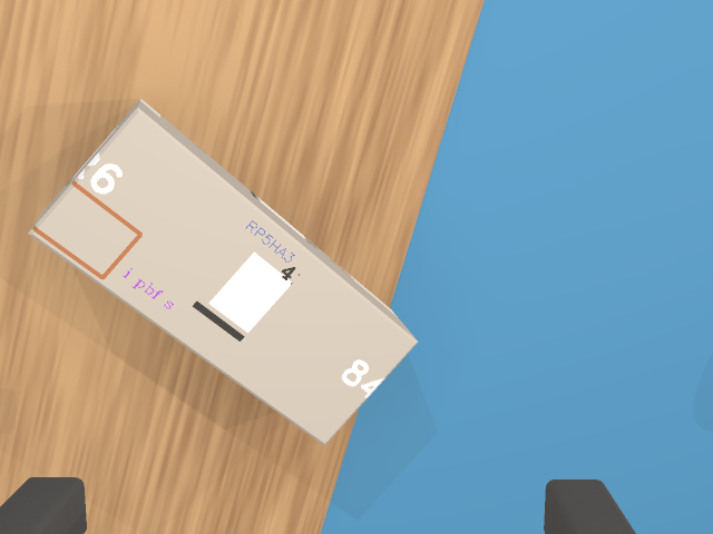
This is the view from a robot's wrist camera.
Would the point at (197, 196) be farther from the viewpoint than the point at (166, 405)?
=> No
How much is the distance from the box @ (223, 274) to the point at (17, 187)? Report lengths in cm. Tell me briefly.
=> Straight line: 6 cm.
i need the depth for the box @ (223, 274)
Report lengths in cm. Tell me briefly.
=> That's 19 cm.
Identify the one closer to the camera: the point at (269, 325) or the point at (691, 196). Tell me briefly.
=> The closer one is the point at (269, 325).
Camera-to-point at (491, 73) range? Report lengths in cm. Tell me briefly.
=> Estimated at 22 cm.
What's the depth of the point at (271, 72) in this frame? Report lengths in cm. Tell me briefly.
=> It's about 21 cm away.
